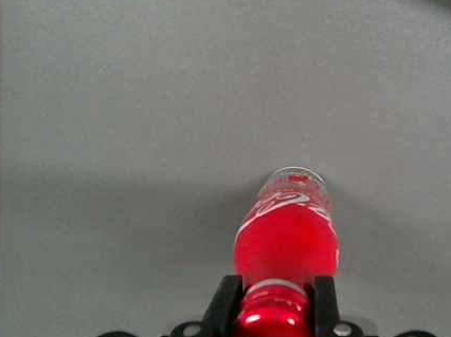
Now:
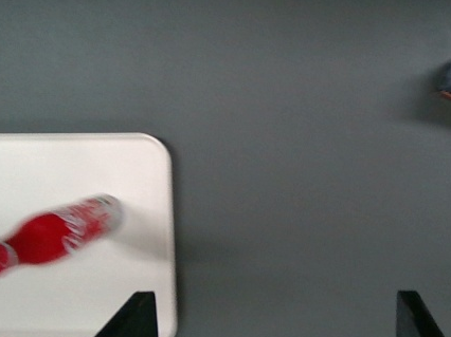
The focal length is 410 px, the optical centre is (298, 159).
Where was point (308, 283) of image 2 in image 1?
[190, 234]
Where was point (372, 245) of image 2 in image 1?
hidden
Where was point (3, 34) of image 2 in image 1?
out of view
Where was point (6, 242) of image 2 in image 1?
out of view
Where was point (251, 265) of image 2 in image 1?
[101, 194]
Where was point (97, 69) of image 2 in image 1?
out of view
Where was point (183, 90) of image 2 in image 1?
out of view
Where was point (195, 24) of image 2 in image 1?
out of view
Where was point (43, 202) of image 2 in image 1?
out of view
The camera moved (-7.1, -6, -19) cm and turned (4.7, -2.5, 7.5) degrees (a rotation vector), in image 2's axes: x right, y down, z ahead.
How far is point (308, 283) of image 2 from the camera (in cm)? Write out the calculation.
Match in image 1: (190, 234)
Lens distortion: small
Without the rotation = (190, 234) rotated by (-4.7, 2.5, -7.5) degrees = (220, 281)
Disparity in x = 220 − 308 = -88 px
Pixels from centre = 220 − 298 = -78 px
Depth = (focal length × move right − pixels from centre × move ahead) / disparity = (410 × (-7.1) − (-78) × (-19)) / (-88) = (-2911 − 1482) / (-88) = -4393 / (-88) = 49.9 cm
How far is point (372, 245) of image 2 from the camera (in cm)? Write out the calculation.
Match in image 1: hidden, so can't triangulate
Depth ≈ 49.2 cm
